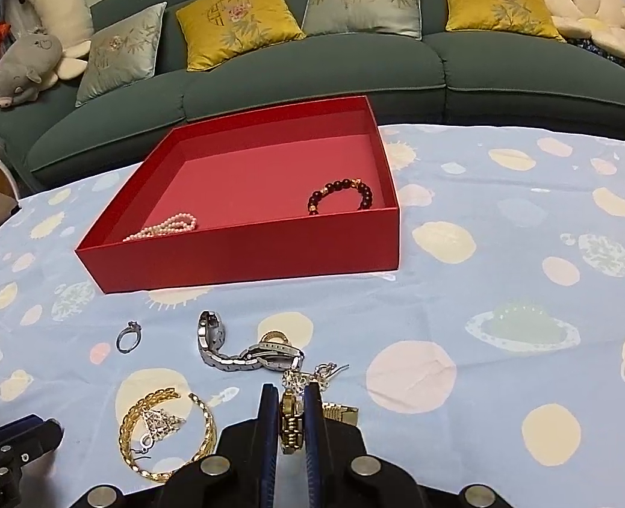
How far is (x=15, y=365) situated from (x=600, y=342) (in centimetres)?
43.4

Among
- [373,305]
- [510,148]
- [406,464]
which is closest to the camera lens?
[406,464]

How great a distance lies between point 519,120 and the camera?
84.4 cm

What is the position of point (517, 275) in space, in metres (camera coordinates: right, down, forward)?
(0.138, 0.011, 0.223)

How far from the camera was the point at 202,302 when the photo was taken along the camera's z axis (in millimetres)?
249

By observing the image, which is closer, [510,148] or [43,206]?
[510,148]

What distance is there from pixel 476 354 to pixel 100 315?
27.1cm

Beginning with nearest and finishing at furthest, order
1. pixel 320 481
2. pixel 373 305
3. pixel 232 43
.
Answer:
1. pixel 320 481
2. pixel 373 305
3. pixel 232 43

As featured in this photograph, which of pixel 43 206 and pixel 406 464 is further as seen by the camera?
pixel 43 206

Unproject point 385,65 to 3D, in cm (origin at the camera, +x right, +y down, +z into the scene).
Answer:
(18.8, -48.3, 84.8)

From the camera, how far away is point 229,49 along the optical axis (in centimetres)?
111.9

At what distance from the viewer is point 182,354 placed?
8.57 inches

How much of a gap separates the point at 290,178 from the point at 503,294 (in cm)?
23.0

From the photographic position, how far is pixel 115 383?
20.6cm

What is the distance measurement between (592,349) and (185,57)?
153.0cm

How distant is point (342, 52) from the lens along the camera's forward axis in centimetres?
92.2

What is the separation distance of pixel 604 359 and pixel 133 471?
27.8cm

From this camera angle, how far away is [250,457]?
0.255 ft

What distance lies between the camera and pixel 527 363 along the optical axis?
0.570 ft

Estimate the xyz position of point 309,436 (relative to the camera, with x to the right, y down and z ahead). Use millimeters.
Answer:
(0, 48, 89)

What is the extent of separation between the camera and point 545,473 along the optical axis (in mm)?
126

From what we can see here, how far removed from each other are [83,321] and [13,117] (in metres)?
1.356

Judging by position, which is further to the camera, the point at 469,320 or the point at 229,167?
the point at 229,167
